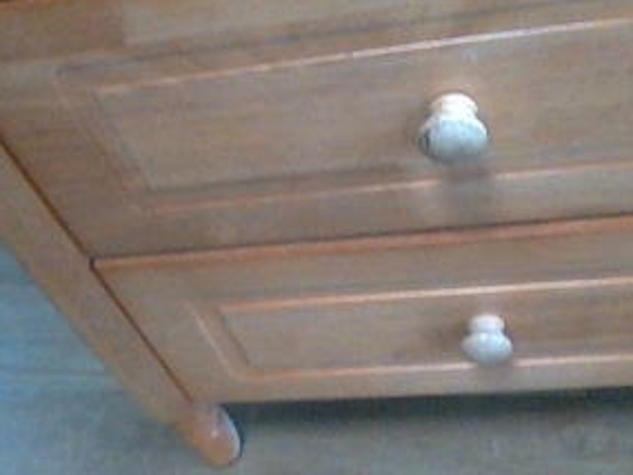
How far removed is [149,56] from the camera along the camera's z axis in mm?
333

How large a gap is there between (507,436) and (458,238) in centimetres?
25.4

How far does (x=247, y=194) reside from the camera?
0.39 metres

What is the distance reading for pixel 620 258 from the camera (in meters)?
0.40

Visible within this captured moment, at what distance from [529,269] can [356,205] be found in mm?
91

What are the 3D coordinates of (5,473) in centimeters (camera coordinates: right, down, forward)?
(-24.4, 18.6, 68.4)

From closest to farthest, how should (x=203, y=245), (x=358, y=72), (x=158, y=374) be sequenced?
(x=358, y=72), (x=203, y=245), (x=158, y=374)

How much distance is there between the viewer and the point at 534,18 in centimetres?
30.3

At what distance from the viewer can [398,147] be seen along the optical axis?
35.7cm

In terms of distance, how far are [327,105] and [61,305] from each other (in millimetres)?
207

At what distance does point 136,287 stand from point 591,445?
32.6 cm

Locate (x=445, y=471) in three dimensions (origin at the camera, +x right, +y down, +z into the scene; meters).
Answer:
(0.088, 0.161, 0.595)

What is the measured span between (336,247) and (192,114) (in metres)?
0.10

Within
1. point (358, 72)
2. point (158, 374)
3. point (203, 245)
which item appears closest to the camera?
point (358, 72)

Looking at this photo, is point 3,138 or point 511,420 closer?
point 3,138

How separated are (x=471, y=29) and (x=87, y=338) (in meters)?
0.29

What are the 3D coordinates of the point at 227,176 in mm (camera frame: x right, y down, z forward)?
(-38, -25, 380)

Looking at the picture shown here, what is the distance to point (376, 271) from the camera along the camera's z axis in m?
0.42

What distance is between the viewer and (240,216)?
0.40 m

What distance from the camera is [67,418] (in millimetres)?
704

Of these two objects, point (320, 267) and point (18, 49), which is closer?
point (18, 49)

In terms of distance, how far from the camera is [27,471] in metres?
0.68

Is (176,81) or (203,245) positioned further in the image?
(203,245)
